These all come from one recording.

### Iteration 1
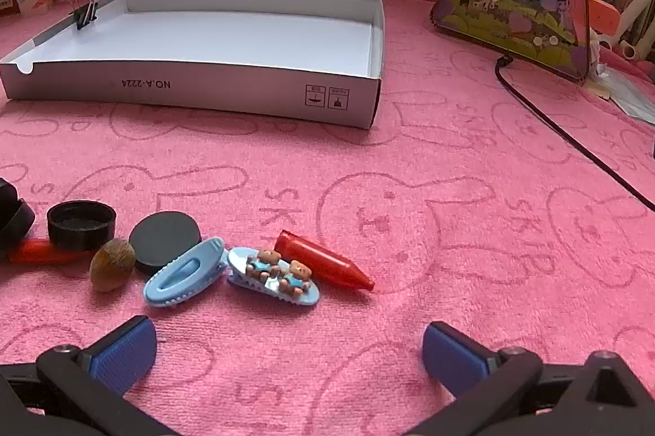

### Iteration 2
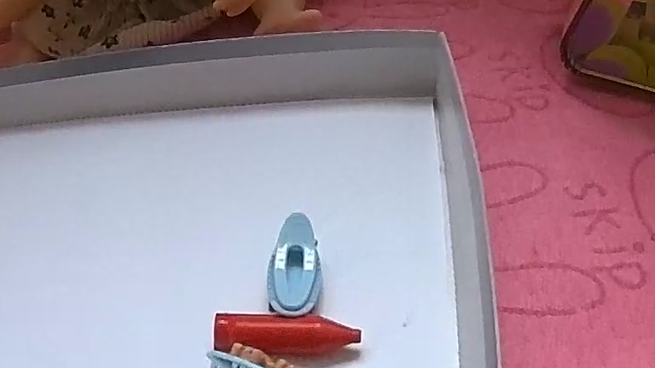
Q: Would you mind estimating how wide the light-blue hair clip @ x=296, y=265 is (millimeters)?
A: ~17 millimeters.
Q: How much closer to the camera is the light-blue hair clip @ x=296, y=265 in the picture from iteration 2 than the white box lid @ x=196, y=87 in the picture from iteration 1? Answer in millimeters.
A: 47 millimeters.
